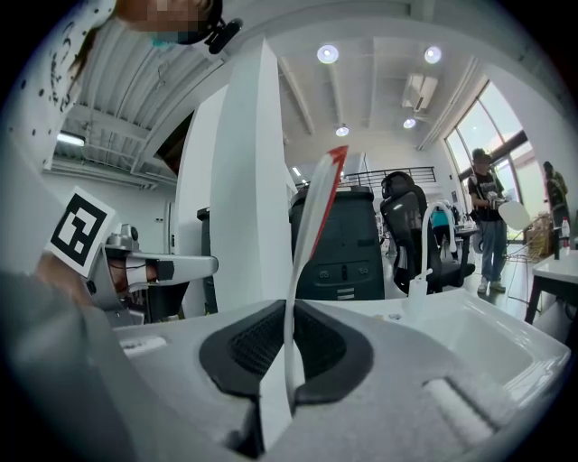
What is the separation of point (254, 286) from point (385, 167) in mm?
6690

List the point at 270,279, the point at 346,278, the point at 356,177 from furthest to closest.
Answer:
the point at 356,177 > the point at 346,278 > the point at 270,279

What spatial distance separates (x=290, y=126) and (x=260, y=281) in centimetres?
663.0

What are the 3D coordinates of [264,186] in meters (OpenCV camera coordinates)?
(-0.081, -0.138, 0.407)

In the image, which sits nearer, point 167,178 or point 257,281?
point 257,281

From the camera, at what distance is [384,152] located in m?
4.74

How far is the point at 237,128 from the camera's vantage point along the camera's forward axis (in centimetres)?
41.1

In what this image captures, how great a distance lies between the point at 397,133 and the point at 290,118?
4.81 metres

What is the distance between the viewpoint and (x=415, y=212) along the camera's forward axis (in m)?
0.63

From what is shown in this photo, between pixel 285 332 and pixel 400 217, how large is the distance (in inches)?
40.54

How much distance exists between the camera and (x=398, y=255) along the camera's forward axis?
84.2 centimetres

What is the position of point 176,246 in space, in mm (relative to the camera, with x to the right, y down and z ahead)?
(-907, 127, 902)

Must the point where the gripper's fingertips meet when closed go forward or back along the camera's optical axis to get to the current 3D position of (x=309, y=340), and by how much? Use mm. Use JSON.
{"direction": "back", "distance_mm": 26}

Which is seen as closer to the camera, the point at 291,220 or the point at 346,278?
the point at 346,278

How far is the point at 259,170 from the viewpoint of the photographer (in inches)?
15.32

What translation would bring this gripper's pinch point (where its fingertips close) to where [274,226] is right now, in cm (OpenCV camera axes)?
(-4.6, -6.9, 34.3)

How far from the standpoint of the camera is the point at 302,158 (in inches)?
238.92

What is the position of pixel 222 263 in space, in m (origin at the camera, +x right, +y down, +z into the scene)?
(-0.216, 0.103, 0.404)

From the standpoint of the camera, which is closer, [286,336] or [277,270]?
[286,336]

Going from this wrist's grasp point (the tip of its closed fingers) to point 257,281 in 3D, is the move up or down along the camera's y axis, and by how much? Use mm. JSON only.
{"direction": "down", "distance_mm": 87}

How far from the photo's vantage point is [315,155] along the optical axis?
5854 mm

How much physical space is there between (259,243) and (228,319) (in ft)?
0.97

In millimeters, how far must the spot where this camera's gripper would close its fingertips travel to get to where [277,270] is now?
348

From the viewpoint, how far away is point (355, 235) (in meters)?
0.71

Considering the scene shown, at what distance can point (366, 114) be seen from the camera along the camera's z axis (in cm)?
404.8

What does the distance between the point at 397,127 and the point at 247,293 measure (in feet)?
25.78

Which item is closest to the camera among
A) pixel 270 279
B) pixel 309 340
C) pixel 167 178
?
pixel 309 340
